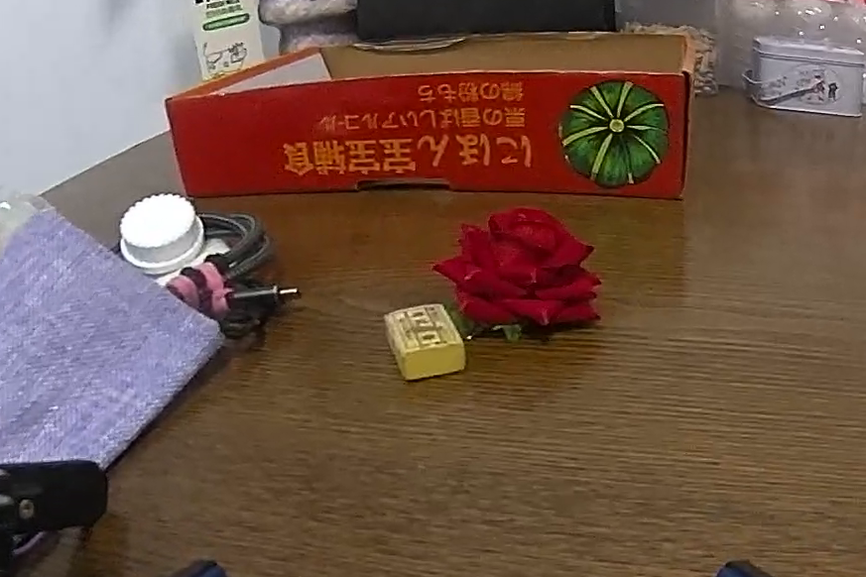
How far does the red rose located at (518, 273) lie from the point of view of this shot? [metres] 0.253 m
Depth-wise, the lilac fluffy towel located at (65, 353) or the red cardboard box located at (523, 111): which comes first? the lilac fluffy towel
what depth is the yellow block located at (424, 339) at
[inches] 9.7 in
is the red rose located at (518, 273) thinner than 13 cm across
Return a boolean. true
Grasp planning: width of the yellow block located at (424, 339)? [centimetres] 2.3 cm
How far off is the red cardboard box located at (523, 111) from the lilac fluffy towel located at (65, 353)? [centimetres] 26.4 cm
